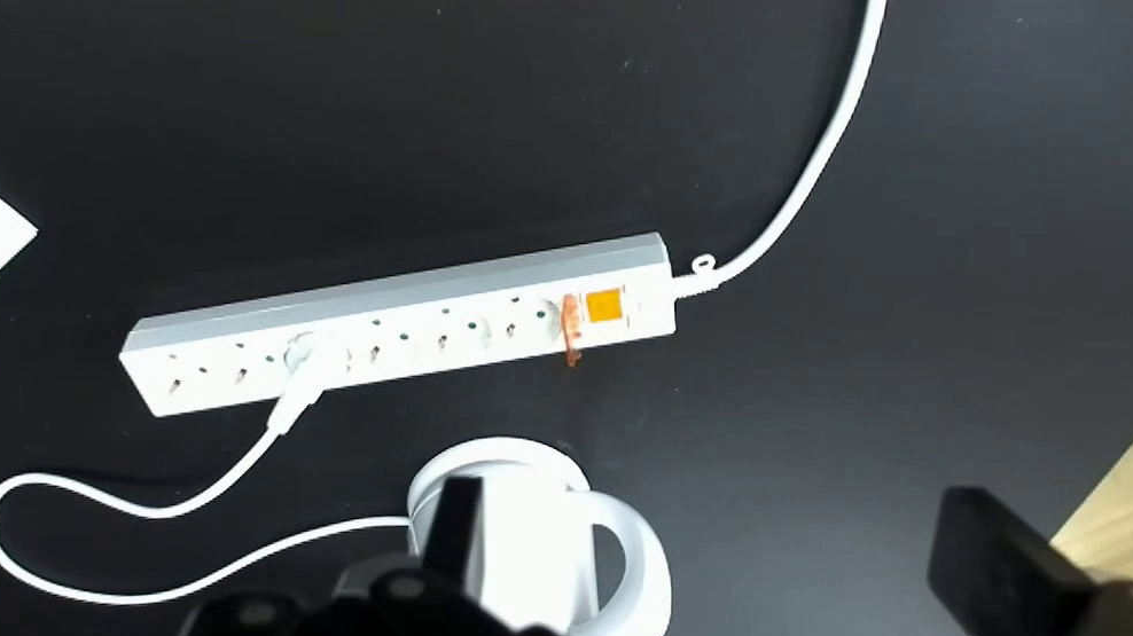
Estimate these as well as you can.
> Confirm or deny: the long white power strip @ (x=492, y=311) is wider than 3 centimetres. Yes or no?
Yes
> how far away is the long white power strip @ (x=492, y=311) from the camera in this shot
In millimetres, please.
Maybe 493 millimetres.
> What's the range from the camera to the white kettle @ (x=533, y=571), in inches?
I'd say 20.1 inches.
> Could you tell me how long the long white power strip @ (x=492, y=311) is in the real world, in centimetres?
Roughly 32.3 centimetres.
